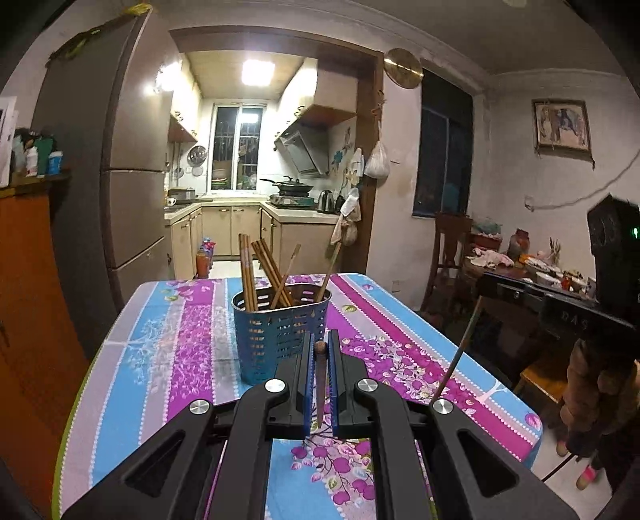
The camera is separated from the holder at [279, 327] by 34 cm.
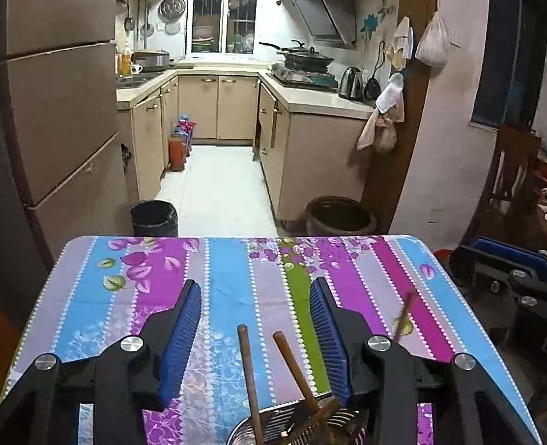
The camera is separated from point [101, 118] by 84 cm.
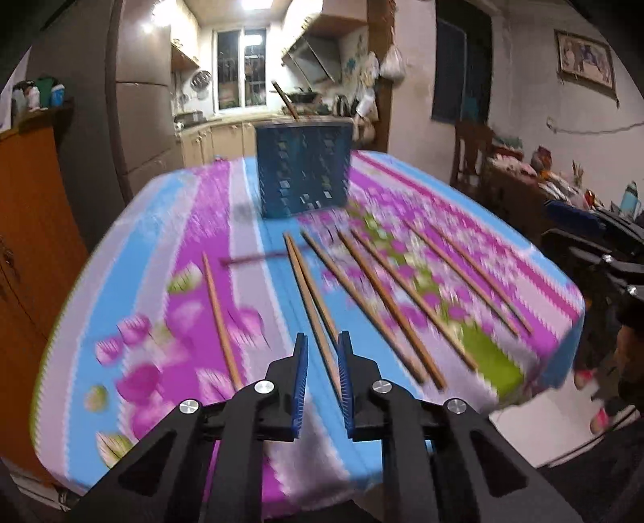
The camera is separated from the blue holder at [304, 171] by 33 cm.
